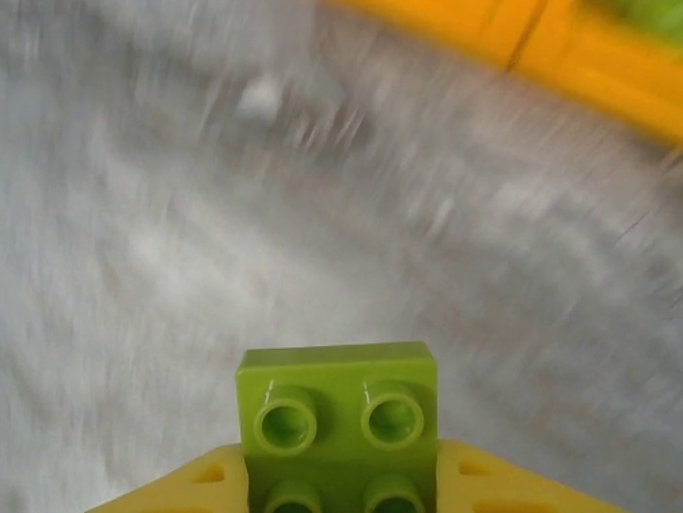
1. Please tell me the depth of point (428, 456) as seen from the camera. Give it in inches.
~3.2 in.
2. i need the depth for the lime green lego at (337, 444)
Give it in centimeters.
~8.1 cm.
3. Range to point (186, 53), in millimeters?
~272 mm.
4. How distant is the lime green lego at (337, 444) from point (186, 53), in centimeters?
~24.5 cm.
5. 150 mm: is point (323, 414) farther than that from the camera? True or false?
False.
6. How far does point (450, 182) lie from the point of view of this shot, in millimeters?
~240 mm.
